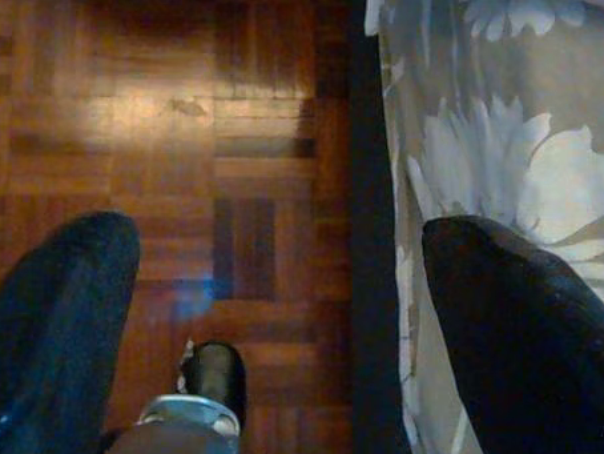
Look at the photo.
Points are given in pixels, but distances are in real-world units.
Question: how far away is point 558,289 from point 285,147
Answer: ~62.3 cm.

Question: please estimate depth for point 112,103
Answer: ~65.7 cm.

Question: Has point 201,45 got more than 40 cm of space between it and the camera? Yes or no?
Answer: Yes.

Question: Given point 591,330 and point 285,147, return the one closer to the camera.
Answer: Point 591,330.

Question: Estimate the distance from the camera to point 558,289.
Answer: ~7.1 cm.

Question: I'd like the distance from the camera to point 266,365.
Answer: ~68.4 cm.

